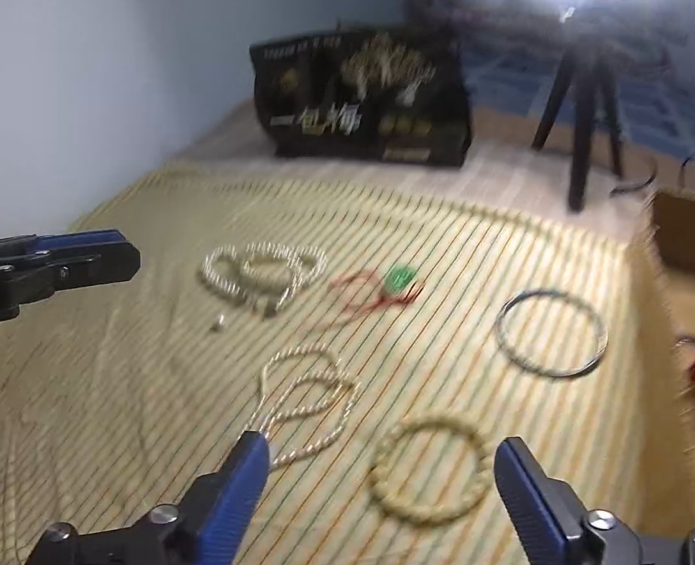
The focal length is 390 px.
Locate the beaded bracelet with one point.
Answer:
(429, 474)

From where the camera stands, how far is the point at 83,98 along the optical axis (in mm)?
402

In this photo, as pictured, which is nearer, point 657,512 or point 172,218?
point 657,512

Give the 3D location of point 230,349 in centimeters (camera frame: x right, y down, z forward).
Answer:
(-7.8, 4.3, 25.1)

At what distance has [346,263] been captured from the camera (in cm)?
29.3

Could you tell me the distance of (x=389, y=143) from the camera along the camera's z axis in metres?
0.39

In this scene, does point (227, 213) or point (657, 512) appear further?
point (227, 213)

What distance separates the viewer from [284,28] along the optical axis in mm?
648

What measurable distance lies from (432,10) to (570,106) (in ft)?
1.94

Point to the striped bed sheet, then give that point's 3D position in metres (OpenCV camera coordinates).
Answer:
[118,400], at (-0.164, 0.077, 0.236)

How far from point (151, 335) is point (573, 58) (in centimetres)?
43.2

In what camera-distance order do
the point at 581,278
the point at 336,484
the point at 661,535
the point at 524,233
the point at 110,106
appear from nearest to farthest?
the point at 661,535 < the point at 336,484 < the point at 581,278 < the point at 524,233 < the point at 110,106

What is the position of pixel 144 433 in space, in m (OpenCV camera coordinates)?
(-0.133, 0.091, 0.215)

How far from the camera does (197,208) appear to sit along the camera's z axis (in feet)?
1.31

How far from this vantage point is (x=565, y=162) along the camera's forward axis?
376 millimetres

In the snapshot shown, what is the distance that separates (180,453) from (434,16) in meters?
1.17

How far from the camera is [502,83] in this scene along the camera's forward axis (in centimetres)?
64.5

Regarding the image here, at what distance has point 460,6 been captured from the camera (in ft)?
2.82

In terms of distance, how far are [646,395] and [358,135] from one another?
0.36 meters
